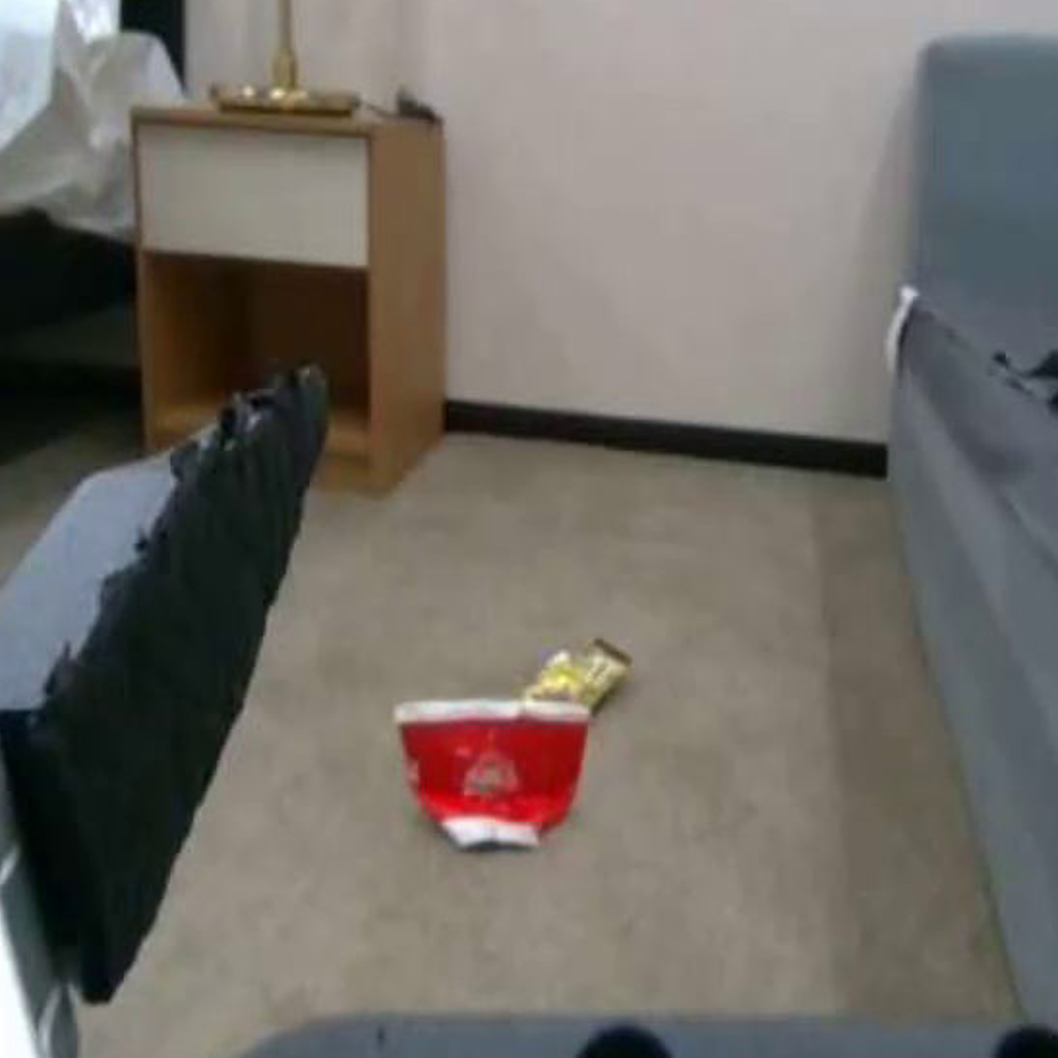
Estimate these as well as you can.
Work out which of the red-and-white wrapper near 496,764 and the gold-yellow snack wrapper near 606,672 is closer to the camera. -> the red-and-white wrapper
